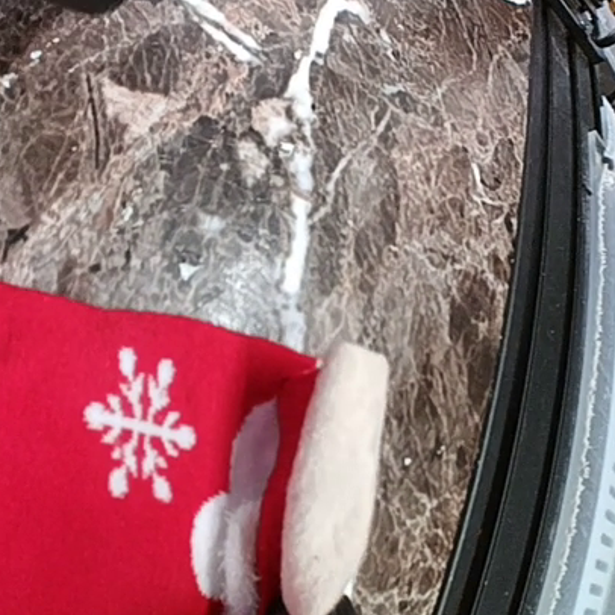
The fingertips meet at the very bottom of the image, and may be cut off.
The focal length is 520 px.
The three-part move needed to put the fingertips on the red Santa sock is 40 millimeters left, 35 millimeters up and 2 millimeters back.
